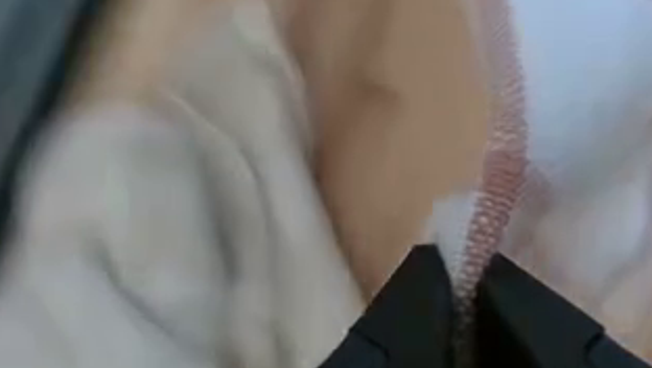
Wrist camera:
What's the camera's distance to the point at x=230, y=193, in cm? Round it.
Maybe 35 centimeters.
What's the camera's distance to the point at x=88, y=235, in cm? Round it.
Maybe 34 centimeters.
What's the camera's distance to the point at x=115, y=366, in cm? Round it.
Maybe 31 centimeters.
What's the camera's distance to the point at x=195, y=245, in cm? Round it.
Maybe 34 centimeters.
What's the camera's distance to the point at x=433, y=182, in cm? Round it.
Maybe 33 centimeters.
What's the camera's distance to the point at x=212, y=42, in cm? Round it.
Maybe 40 centimeters.
